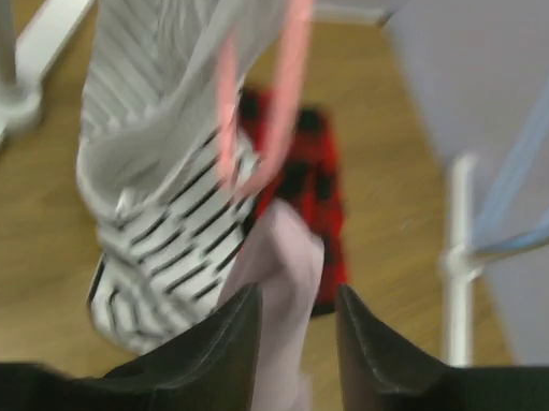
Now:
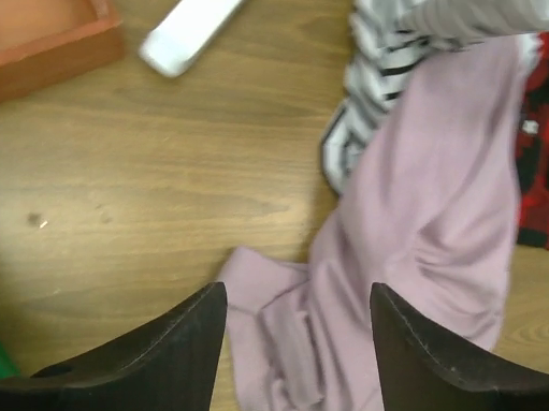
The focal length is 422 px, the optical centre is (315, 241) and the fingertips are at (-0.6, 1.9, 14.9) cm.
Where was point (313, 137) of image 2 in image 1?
[78, 297]
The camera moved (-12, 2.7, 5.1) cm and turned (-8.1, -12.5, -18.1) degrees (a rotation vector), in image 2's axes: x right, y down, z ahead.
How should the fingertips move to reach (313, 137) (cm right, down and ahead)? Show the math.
Same point in image 1: (78, 297)
Lens distortion: small
Without the rotation = (78, 297) rotated by (8.1, 12.5, 18.1) degrees = (190, 180)
Parallax in x = 190 − 313 = -123 px
Pixels from centre = 190 − 315 = -125 px
Depth = (focal length × move right − pixels from centre × move ahead) ÷ parallax = (422 × (-12) − (-125) × 5.1) ÷ (-123) = (-5064 − (-637.5)) ÷ (-123) = -4426.5 ÷ (-123) = 36.0 cm
Right of the camera = (x − centre x) × depth ÷ focal length = (313 − 315) × 36.0 ÷ 422 = -0.2 cm
Down from the camera = (y − centre y) × depth ÷ focal length = (137 − 241) × 36.0 ÷ 422 = -8.9 cm
From the fingertips = (right, down, depth) − fingertips = (-0.2, -8.9, 36.0) − (-0.6, 1.9, 14.9) = (0.4, -10.8, 21.1) cm
Is that point where the fingertips would close? no
